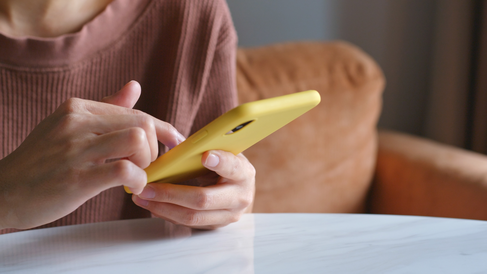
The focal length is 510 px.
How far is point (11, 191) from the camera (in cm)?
32.8
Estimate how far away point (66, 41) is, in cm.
48.8
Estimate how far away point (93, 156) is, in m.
0.312
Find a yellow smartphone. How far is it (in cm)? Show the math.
Pixel: (230, 134)
Edges: (125, 188), (316, 92)
Apparent span = sqrt((316 - 125)**2 + (188 - 92)**2) = 214 px
Actual span ~ 14.0 cm
Distance = focal length * actual span / apparent span = 510 * 14.0 / 214 = 33.4 cm
